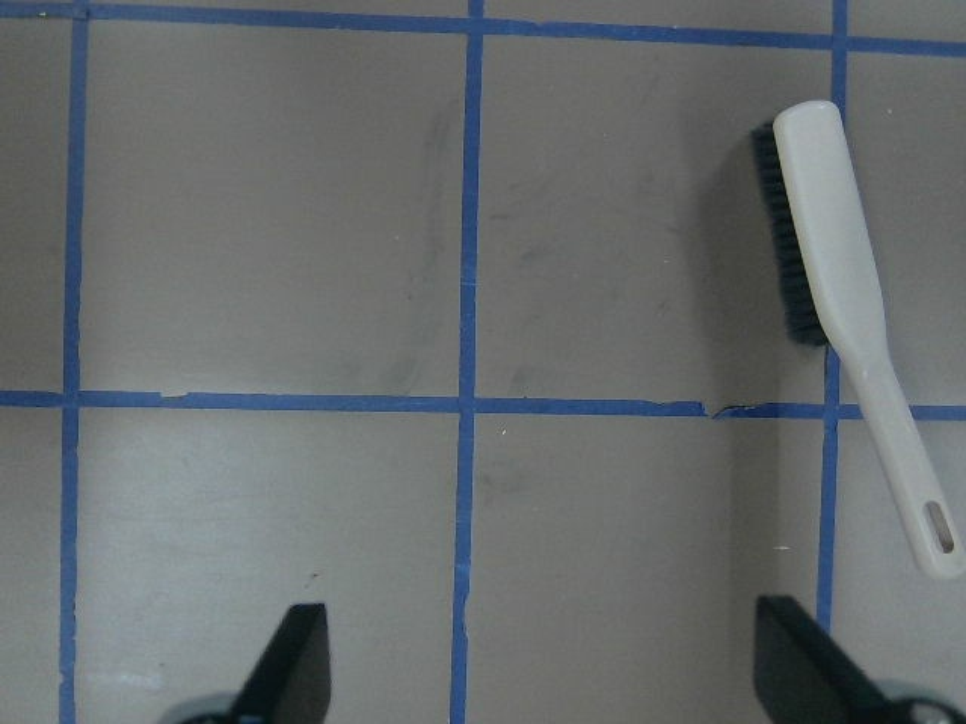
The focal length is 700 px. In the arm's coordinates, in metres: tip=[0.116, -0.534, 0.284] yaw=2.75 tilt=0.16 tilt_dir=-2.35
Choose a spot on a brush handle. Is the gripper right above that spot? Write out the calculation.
Brush handle: pixel (930, 531)
Spot straight below the gripper: (482, 476)
Gap right in the image ≈ 0.232 m
Gap up in the image ≈ -0.025 m
Image right, in the arm's axes = (cos(yaw), sin(yaw)) = (cos(2.75), sin(2.75)) = (-0.924, 0.382)
Image up, in the arm's axes = (-sin(yaw), cos(yaw)) = (-0.382, -0.924)
Move = gap right × image right + gap up × image up = 0.232 × (-0.924, 0.382) + (-0.025) × (-0.382, -0.924) = (-0.205, 0.112) m
New position = tip + move = (0.116, -0.534) + (-0.205, 0.112) = (-0.089, -0.422) m
Distance to move = √((-0.205)² + 0.112²) = 0.234 m
Lined up (within 0.02 m)? 0.234 ≥ 0.02, so no
